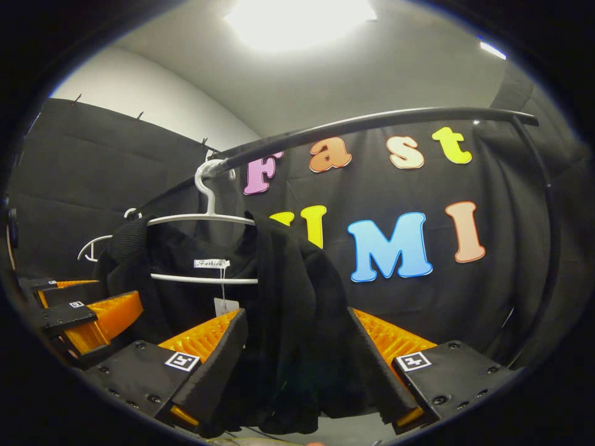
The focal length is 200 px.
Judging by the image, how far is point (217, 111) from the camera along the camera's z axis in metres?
1.913

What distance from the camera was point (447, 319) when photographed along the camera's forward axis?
0.569 meters

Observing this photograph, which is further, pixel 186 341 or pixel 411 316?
pixel 411 316

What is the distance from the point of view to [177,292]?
0.240 metres

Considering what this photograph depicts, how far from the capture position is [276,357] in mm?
220

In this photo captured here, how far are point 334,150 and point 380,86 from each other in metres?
1.487

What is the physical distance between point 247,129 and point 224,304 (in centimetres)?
269.7

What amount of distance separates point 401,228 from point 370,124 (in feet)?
2.279

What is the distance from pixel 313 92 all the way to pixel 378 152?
1.484 metres

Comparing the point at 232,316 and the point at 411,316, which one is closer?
the point at 232,316

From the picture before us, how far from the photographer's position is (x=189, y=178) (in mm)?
297

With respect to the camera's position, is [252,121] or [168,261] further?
[252,121]

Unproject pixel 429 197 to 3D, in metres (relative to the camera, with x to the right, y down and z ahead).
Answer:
(0.583, -0.133, 0.738)

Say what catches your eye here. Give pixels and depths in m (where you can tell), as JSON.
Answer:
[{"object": "rail", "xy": [364, 121], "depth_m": 0.178}, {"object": "post", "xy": [554, 248]}, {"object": "jacket", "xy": [126, 259]}]

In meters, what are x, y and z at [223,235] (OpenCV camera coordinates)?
(-0.394, 0.071, 1.004)

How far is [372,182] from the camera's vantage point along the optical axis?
853 millimetres

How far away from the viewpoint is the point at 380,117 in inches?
6.65

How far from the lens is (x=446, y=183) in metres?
0.716
